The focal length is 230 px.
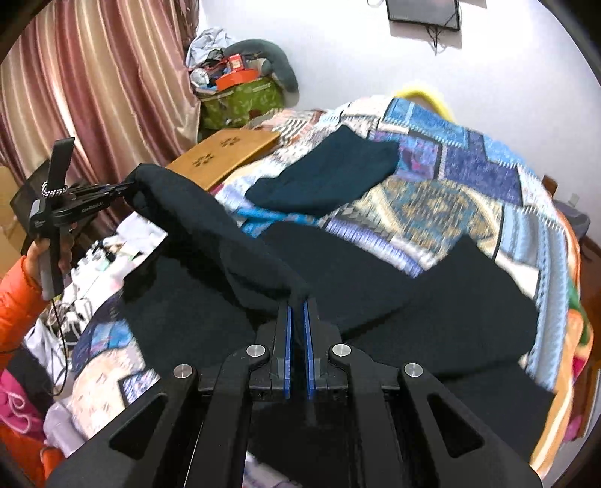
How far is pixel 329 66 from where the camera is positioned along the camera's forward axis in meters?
1.157

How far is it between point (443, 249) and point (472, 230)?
0.070m

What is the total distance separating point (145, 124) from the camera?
1182mm

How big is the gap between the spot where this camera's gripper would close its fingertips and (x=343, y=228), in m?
0.191

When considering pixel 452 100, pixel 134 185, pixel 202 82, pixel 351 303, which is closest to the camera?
pixel 351 303

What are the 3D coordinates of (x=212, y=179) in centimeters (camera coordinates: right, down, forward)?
(-23.1, -19.7, 61.5)

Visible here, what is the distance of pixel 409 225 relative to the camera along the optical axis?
0.305 metres

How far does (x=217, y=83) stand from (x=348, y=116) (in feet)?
3.635

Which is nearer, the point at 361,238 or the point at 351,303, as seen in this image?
the point at 351,303

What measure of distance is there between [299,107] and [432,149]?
1.382 metres

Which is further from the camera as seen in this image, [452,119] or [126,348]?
[452,119]

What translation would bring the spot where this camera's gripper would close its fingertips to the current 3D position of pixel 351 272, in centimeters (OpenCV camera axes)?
(5.4, -1.4, 9.0)

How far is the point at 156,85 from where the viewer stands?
111.6cm

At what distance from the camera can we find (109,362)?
16.6 centimetres

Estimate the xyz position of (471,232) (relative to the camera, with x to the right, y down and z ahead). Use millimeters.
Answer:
(266, -24, 273)

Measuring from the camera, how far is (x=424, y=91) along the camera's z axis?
3.145ft

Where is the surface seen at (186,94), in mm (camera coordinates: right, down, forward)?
(-799, -1146, 1309)

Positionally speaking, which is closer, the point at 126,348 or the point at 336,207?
the point at 126,348

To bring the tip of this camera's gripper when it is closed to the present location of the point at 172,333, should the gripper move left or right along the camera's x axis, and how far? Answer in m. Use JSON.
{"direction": "left", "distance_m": 0.120}

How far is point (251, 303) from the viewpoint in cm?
15.7

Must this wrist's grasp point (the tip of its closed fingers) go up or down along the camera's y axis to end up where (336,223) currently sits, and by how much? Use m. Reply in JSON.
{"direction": "up", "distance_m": 0.071}

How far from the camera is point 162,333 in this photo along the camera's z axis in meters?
0.197

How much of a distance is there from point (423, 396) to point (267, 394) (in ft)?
0.163

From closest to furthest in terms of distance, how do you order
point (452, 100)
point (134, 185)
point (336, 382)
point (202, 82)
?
point (336, 382) < point (134, 185) < point (452, 100) < point (202, 82)

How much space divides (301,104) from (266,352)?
182.3 cm

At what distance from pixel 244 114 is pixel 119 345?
4.915ft

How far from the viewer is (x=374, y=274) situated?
0.703ft
